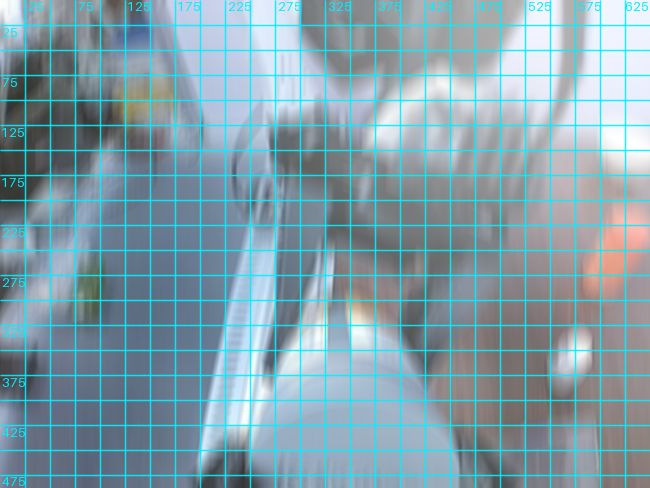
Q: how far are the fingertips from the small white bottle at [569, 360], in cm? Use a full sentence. Measured at the fingertips, my distance to the small white bottle at [569, 360] is 32.7cm.
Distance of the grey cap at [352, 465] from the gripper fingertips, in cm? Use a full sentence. The gap from the gripper tips to the grey cap at [352, 465] is around 1.7cm.
